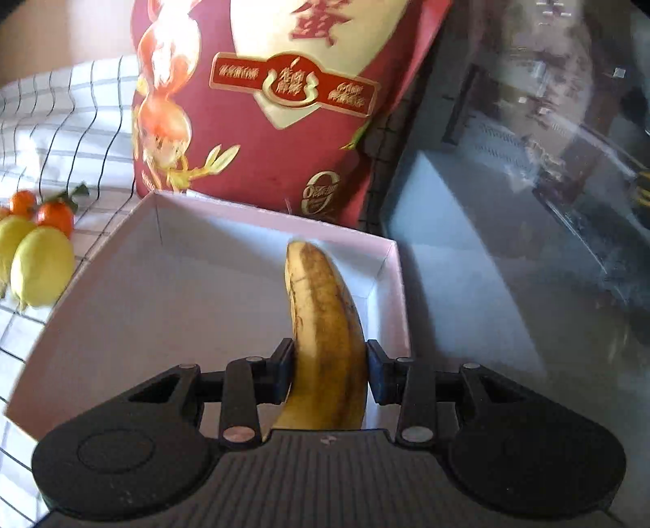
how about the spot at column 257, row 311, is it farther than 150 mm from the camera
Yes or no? Yes.
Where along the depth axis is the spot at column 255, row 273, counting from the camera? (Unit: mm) Approximately 247 mm.
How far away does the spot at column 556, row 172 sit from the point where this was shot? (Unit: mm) Approximately 147 mm.
